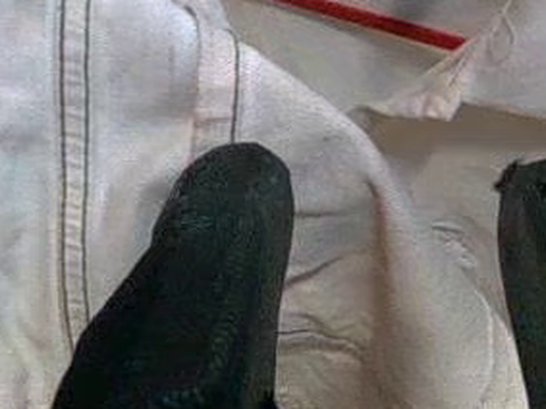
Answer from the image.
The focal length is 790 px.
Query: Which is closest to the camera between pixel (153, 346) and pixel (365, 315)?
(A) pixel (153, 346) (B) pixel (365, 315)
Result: A
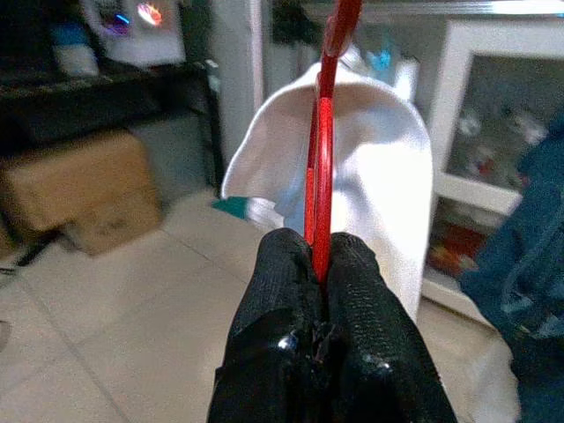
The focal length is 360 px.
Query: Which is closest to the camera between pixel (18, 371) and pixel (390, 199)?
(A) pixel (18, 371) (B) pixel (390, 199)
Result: B
